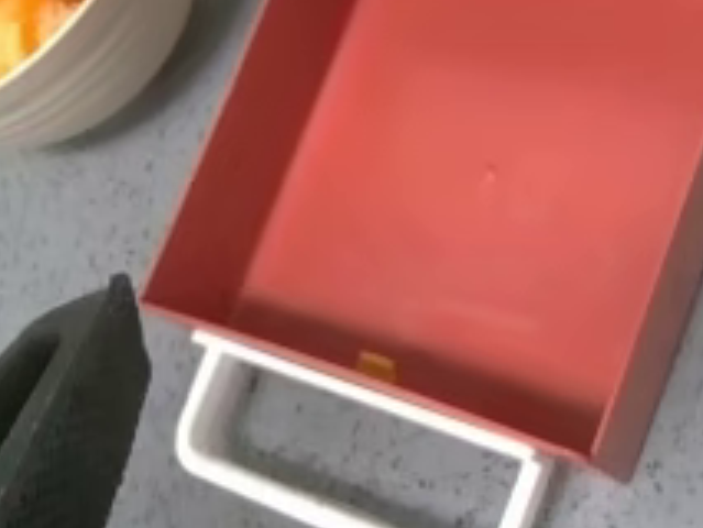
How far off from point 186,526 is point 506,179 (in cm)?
19.7

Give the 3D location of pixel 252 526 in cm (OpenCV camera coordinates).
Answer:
(-4.0, 10.8, 43.8)

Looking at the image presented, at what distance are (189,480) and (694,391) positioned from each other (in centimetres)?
21.4

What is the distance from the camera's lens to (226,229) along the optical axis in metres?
0.46

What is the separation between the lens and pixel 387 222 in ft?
1.51

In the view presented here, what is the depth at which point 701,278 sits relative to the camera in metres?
0.40

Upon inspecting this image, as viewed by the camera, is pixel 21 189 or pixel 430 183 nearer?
pixel 430 183

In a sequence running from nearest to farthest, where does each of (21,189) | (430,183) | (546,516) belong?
(546,516)
(430,183)
(21,189)

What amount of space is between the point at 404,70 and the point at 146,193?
0.452ft

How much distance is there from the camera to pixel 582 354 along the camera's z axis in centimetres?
40.3

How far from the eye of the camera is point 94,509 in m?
0.11

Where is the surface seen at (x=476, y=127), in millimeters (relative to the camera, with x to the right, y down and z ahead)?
(54, -57, 456)

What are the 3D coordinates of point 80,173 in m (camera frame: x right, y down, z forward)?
(-0.132, -0.043, 0.548)

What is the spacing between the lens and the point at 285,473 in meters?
0.44

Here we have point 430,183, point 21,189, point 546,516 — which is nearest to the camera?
point 546,516

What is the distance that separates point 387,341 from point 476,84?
0.12m

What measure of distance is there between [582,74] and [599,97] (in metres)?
0.01

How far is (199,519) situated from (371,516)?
0.08 metres

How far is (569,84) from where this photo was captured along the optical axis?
442 millimetres

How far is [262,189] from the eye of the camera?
1.550 feet

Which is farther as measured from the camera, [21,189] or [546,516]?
[21,189]

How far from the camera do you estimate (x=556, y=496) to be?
389 millimetres
